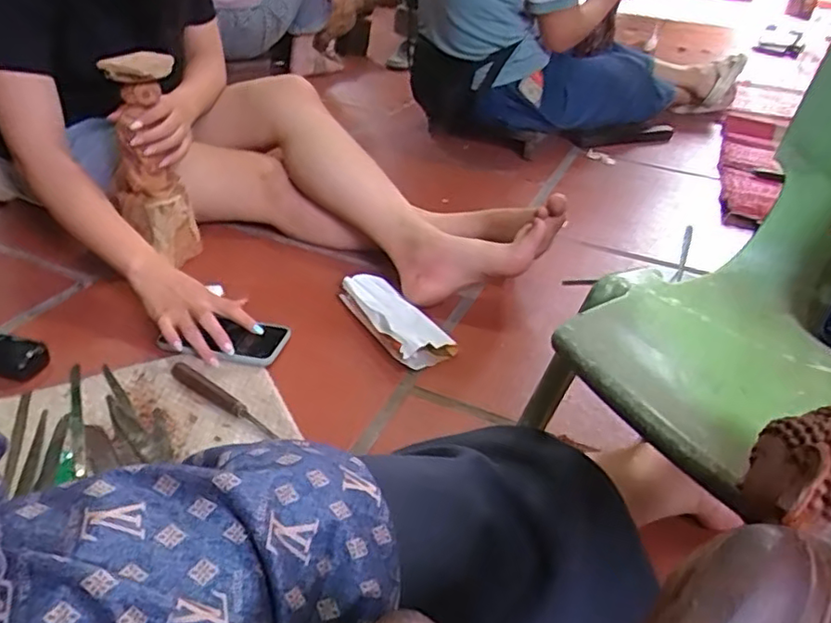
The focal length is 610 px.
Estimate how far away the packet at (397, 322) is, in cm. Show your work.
Endpoints: (343, 278), (439, 362)
Actual size ≈ 18.3 cm
Apparent size = √((439 - 343)² + (362 - 278)²) = 128 px
Depth = focal length · actual size / apparent size = 610 · 18.3 / 128 = 87.2 cm
